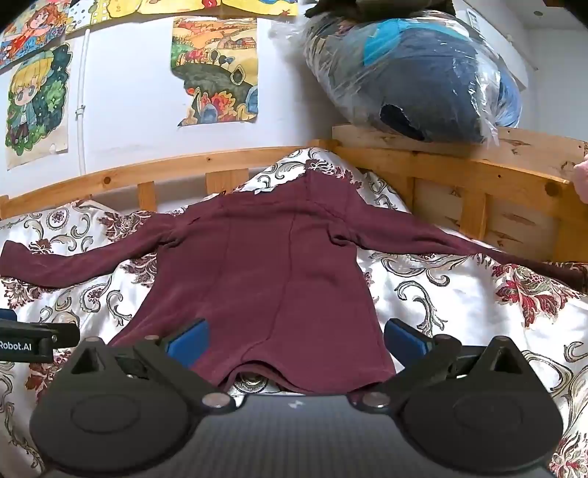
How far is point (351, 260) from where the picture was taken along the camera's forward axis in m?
0.403

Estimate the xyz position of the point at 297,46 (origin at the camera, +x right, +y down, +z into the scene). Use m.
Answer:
(-0.002, -0.650, 0.666)

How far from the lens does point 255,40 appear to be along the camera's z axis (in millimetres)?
637

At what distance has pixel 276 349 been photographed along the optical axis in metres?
0.280

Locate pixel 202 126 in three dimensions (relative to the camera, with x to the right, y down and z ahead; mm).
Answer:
(-271, -370, 687)

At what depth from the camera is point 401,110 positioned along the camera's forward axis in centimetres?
41.4

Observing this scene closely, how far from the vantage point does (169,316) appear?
33.5 cm

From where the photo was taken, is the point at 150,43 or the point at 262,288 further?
the point at 150,43

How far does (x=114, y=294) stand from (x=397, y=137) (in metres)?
0.656

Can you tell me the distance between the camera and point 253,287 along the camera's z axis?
0.385 m

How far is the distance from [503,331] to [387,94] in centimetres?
44.0

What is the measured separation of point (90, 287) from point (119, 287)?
0.240 feet

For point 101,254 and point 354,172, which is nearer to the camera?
point 101,254

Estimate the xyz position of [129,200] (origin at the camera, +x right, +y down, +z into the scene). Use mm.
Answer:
(-455, -150, 631)

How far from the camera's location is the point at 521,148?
30.7 centimetres

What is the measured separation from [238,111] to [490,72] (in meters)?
0.659

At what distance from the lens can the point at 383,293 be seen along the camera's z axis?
0.333m

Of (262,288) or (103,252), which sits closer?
(262,288)

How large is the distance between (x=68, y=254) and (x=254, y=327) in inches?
18.87

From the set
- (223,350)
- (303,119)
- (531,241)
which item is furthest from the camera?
(303,119)

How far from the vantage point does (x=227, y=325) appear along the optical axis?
0.316 m

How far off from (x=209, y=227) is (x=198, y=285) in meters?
0.149

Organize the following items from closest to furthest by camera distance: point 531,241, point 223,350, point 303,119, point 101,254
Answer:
point 223,350 < point 531,241 < point 101,254 < point 303,119
